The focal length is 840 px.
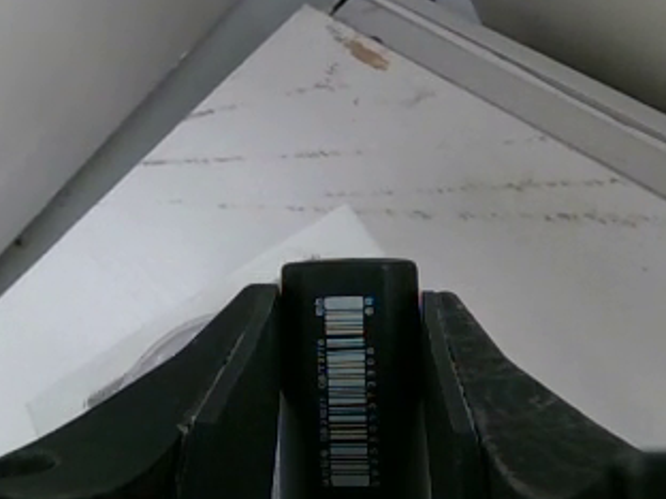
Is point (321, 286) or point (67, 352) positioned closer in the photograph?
point (321, 286)

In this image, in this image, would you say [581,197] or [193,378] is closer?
[193,378]

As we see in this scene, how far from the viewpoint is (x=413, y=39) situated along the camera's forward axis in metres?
0.45

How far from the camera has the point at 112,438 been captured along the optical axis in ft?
0.28

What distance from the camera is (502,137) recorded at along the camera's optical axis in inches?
15.63

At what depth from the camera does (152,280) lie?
0.41m

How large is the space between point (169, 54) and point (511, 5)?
216mm

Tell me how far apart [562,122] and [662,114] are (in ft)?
0.17

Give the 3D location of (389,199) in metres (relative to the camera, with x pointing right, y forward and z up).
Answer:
(0.027, 0.398, 0.024)

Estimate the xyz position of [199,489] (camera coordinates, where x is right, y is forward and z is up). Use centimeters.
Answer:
(-1.2, 7.8, -2.2)

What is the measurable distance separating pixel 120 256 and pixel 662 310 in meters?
0.26

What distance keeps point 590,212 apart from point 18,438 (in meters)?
0.28

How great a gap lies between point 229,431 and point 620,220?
0.30 metres

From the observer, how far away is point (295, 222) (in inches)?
15.99

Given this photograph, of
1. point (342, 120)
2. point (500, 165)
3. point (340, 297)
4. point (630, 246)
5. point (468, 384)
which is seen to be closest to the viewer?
point (468, 384)

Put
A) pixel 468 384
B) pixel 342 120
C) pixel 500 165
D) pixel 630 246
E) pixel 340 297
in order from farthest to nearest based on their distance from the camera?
pixel 342 120 → pixel 500 165 → pixel 630 246 → pixel 340 297 → pixel 468 384

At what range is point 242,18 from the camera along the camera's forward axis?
560 mm

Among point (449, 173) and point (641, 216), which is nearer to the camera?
point (641, 216)

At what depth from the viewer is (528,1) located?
45.8 cm

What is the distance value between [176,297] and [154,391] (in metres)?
0.31

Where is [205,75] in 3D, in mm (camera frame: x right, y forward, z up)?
(-82, 543, 113)

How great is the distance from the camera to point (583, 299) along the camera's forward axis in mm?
348

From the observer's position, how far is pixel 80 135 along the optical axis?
0.51 metres
